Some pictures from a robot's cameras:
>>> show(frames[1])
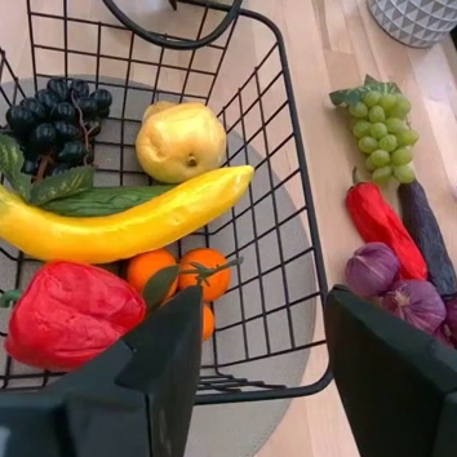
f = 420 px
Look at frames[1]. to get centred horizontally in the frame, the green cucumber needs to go right.
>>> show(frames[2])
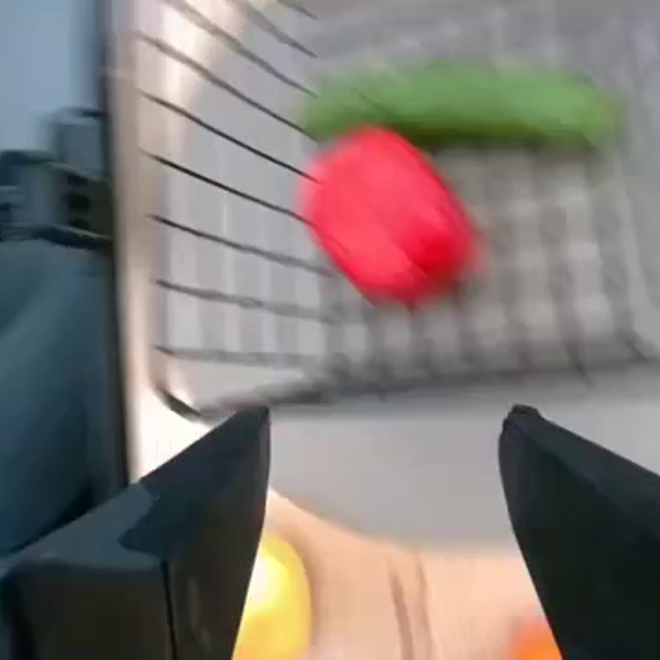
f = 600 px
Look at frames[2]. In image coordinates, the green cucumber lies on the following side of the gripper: right.
